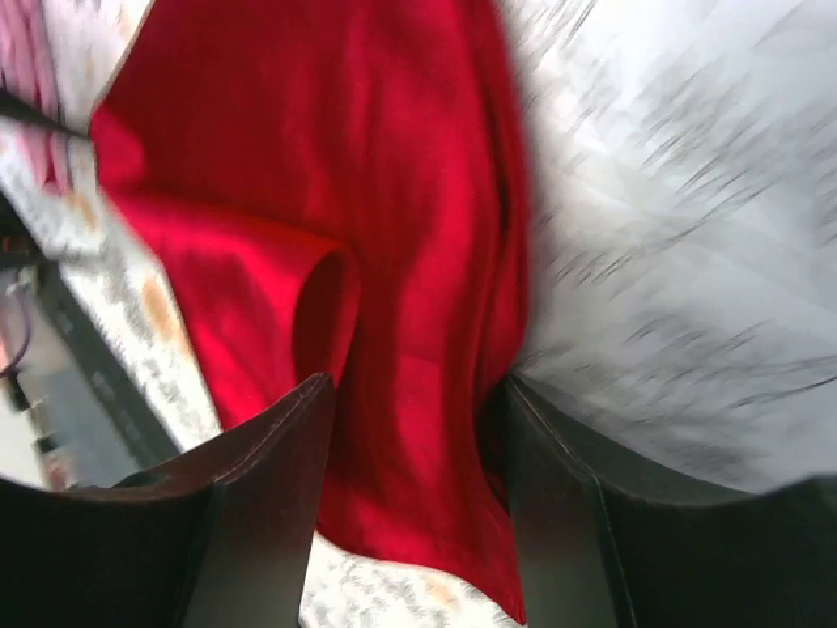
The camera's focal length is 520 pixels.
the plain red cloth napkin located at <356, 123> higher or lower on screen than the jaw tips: higher
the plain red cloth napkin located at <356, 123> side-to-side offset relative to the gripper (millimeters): left: 18
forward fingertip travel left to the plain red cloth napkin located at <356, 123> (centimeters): 6.2
